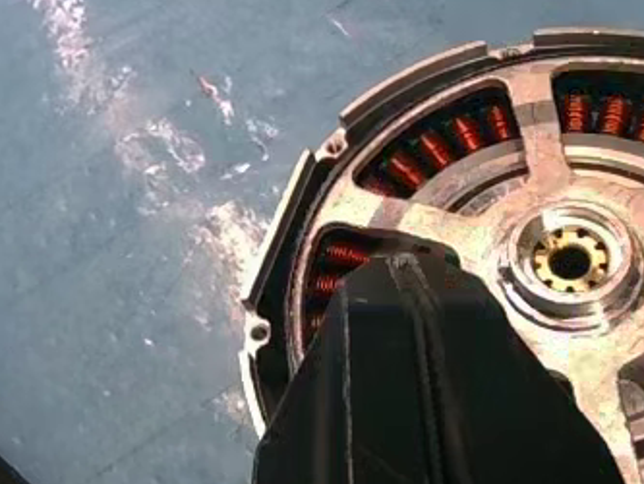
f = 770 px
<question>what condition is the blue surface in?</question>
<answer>scuffed and worn</answer>
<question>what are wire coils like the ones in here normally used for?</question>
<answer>they make a magnetic field when current runs through them.</answer>
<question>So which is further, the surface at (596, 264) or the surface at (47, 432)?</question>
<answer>surface at (47, 432)</answer>
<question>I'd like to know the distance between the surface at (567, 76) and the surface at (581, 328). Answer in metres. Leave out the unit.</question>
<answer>0.045</answer>
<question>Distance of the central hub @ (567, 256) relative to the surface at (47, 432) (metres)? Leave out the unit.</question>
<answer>0.104</answer>
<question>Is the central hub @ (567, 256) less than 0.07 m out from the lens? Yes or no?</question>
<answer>No.</answer>
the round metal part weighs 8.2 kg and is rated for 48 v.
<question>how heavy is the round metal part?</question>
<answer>it weighs 8.2 kg.</answer>
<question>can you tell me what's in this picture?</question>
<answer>a round metal motor-like housing with copper-coloured coils inside sits on a worn blue surface, with a black gripper part in front of it.</answer>
